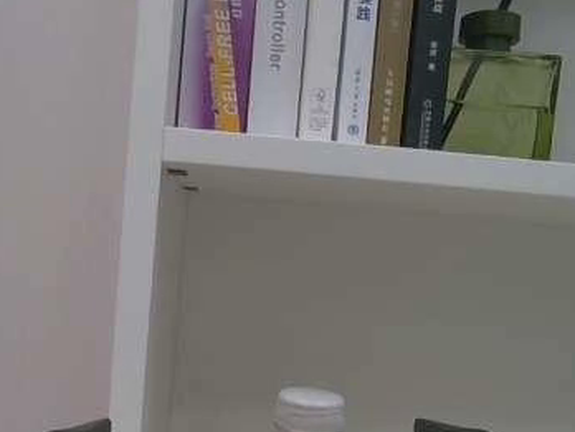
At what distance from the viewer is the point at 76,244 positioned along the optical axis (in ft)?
1.88

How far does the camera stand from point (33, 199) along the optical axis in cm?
57.2

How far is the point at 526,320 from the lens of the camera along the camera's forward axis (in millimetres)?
600

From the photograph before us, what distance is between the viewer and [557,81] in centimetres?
47.8

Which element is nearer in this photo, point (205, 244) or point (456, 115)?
point (456, 115)

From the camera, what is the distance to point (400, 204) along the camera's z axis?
1.623 ft

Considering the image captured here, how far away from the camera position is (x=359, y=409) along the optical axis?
58.2 cm

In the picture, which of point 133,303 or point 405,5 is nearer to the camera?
point 133,303

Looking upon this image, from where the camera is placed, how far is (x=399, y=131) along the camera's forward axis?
404 millimetres

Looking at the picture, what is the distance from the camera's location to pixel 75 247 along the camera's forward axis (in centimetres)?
57.3

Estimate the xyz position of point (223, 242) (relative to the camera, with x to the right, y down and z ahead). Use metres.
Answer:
(-0.057, 0.024, 0.573)

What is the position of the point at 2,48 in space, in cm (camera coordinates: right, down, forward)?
(-25.3, -14.8, 57.3)

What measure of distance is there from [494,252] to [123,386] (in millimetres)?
384

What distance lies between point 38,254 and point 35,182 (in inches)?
2.50

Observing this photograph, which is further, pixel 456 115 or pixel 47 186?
pixel 47 186

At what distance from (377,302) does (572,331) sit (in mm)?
180

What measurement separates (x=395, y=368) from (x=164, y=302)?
0.26m

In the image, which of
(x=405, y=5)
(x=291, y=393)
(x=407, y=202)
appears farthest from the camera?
(x=407, y=202)

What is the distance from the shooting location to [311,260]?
0.58 meters

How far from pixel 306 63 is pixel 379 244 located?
0.752 ft

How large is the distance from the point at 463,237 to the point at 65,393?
0.39 m

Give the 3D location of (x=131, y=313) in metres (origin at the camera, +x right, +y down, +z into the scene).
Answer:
(-0.082, 0.051, 0.333)

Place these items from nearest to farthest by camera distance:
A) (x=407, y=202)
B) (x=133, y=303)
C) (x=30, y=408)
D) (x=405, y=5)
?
(x=133, y=303) → (x=405, y=5) → (x=407, y=202) → (x=30, y=408)
